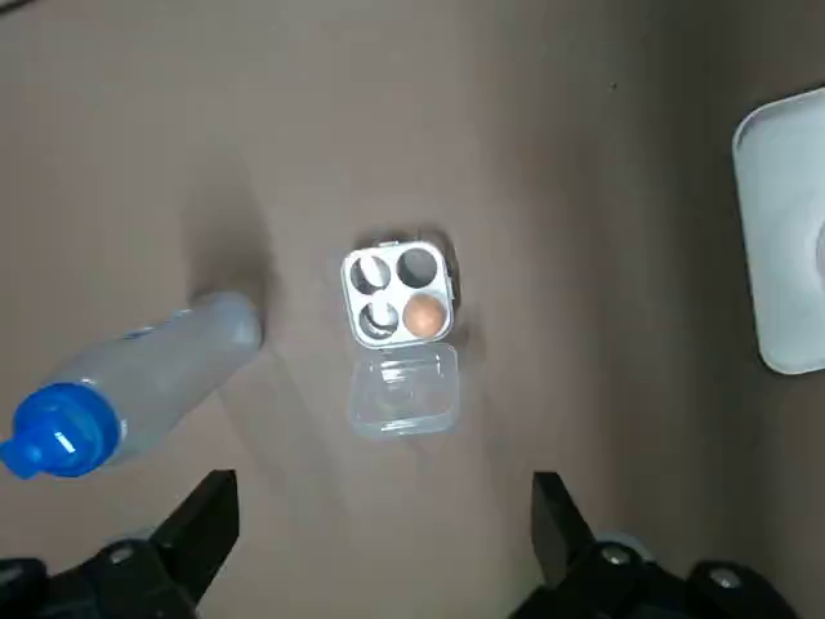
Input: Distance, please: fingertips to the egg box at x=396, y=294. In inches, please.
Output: About 13.9 in from the egg box at x=396, y=294.
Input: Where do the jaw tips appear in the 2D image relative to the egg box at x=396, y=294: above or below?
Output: The jaw tips appear below the egg box at x=396, y=294 in the 2D image.
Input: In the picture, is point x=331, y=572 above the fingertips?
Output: No.
